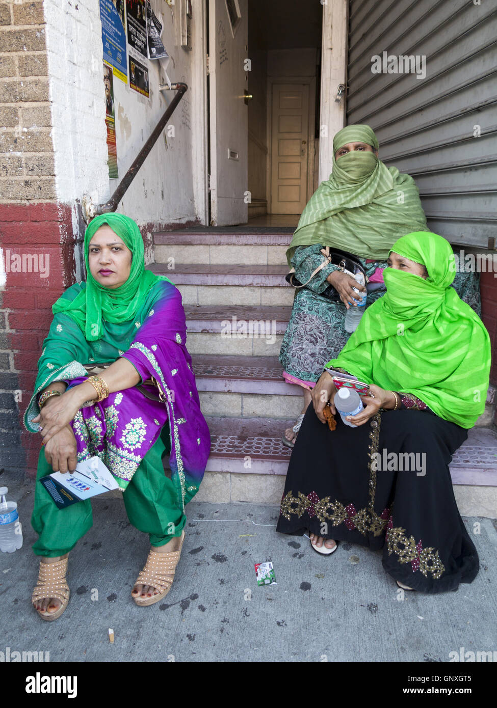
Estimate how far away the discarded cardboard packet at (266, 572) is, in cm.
181.0
